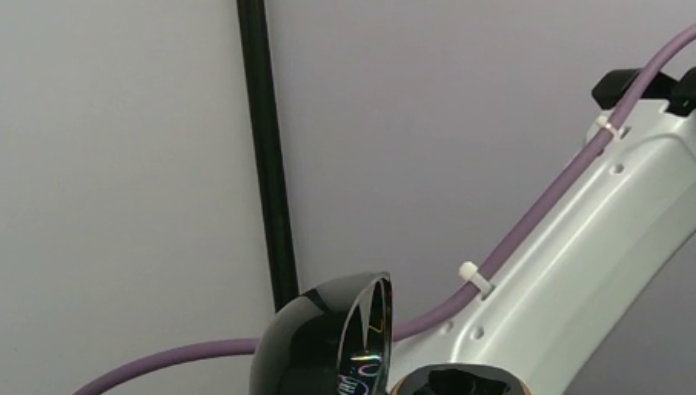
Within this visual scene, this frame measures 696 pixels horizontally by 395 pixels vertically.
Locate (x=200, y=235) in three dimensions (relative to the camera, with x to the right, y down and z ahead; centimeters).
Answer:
(-19.4, 5.0, 95.4)

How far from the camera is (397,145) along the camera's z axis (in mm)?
930

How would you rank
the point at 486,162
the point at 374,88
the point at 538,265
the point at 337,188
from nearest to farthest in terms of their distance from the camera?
1. the point at 538,265
2. the point at 486,162
3. the point at 374,88
4. the point at 337,188

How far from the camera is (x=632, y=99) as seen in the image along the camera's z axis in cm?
29.8

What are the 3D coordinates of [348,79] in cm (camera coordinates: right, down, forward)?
(0.3, -16.9, 95.2)

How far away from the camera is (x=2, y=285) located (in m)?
0.737

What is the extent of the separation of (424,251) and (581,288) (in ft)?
2.192

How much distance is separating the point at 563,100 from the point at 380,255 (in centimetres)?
35.6

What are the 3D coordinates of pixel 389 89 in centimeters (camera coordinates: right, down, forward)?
(5.9, -14.9, 91.7)

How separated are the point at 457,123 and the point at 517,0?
178 mm

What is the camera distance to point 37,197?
759 millimetres

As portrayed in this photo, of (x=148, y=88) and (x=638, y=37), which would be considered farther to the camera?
(x=148, y=88)

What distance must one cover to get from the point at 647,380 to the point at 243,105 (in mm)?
668

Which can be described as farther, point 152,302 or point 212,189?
point 212,189

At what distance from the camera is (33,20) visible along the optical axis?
740mm

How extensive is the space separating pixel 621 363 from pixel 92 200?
2.160 feet

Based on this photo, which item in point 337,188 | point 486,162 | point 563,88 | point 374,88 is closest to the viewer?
point 563,88

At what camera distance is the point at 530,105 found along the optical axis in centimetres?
80.8

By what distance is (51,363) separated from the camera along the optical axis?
0.786 m

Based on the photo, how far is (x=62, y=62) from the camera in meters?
0.772

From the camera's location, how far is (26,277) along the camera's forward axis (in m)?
0.756

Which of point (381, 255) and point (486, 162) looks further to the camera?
point (381, 255)

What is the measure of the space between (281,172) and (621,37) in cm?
54.1
